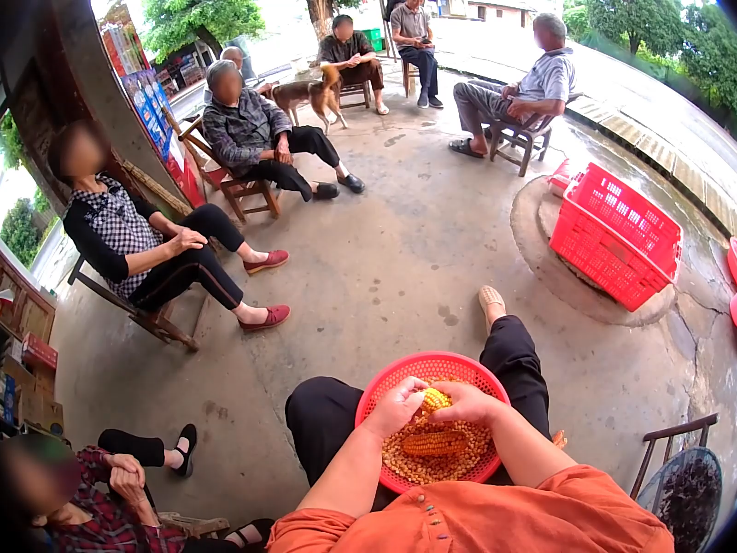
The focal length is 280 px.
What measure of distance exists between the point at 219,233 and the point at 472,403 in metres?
1.098

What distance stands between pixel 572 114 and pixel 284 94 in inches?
135.28

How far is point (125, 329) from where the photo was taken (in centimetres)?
125.7

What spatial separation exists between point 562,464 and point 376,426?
0.325 m

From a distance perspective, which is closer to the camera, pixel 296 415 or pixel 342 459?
pixel 342 459

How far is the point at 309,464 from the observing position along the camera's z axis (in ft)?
1.456

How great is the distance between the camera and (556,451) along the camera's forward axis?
32.0 centimetres

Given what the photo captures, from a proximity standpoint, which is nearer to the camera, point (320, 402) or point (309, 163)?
point (320, 402)

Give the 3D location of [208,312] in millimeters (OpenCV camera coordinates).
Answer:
(-770, 178, 1202)

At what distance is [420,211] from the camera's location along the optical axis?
1.433m

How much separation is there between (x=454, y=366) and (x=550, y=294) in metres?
0.765

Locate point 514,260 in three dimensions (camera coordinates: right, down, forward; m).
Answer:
(0.664, -0.071, 1.178)

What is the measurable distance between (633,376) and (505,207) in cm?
111.3

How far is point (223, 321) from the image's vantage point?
3.860 ft

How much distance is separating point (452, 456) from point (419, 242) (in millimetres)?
986

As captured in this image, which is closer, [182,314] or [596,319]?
[596,319]

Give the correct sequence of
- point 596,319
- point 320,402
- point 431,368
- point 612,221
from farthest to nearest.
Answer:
point 612,221 > point 596,319 > point 431,368 > point 320,402

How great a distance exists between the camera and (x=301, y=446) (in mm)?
466

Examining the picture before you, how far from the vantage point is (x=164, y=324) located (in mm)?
949

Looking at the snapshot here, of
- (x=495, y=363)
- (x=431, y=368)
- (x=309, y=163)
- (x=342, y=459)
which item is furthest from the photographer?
(x=309, y=163)

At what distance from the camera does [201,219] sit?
1013 mm

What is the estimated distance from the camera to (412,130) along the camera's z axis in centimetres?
206.9

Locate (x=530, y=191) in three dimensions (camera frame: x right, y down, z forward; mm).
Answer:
(952, -494, 1420)
